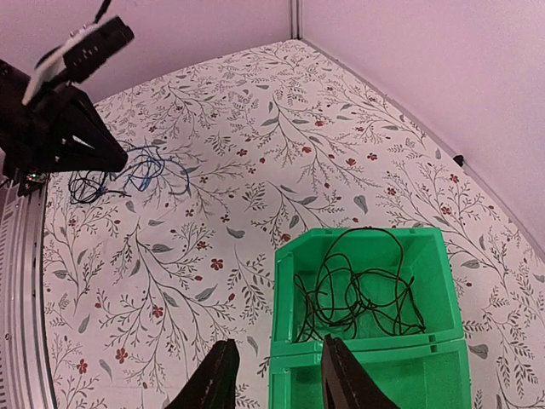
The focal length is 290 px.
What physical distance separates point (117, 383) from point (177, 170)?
0.328m

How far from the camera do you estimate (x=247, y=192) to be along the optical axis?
41.9 cm

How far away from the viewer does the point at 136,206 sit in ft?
1.360

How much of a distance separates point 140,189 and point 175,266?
0.159 metres

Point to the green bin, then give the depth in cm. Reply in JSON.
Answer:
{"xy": [285, 328], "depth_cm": 26.1}

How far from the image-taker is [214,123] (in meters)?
0.522

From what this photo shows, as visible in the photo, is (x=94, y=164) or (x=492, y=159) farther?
(x=492, y=159)

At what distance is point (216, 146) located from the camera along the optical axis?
0.482 m

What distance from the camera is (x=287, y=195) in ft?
1.349

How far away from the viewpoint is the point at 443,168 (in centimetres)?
42.9

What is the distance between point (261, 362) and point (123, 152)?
0.254 meters

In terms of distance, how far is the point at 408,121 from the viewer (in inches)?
19.89

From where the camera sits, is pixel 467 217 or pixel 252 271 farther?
pixel 467 217

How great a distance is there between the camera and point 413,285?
1.008 feet

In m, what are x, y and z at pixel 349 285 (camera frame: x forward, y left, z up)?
(0.317, -0.087, -0.095)

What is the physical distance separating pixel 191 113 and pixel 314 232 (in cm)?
39.3

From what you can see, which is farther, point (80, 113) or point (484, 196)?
point (484, 196)

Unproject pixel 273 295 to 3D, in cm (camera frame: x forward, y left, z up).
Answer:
(29.5, 0.0, -9.8)
